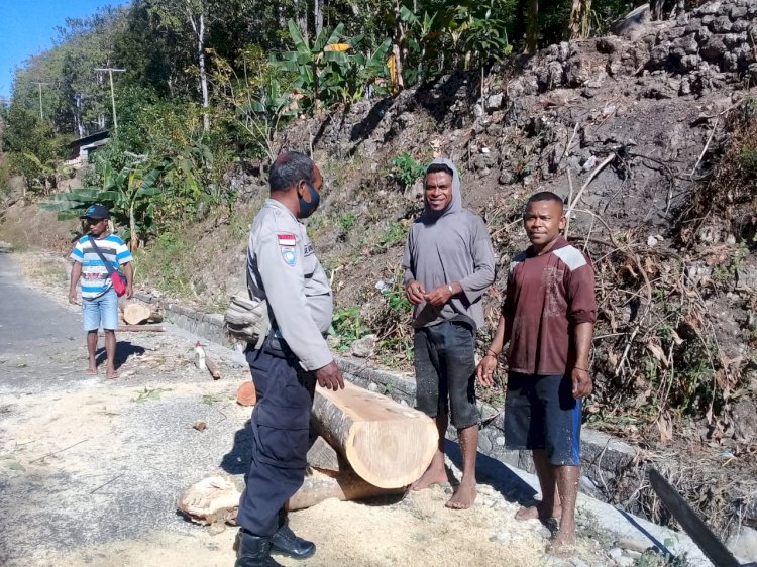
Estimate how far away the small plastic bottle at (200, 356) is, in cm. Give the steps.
Edges: (198, 342), (201, 370)
Actual span ≈ 32.6 cm
Span in pixels = √((201 - 198)² + (370 - 342)²) = 28 px
Focal length ≈ 640 px
Depth = focal length × actual span / span in pixels = 640 × 32.6 / 28 = 745.1 cm
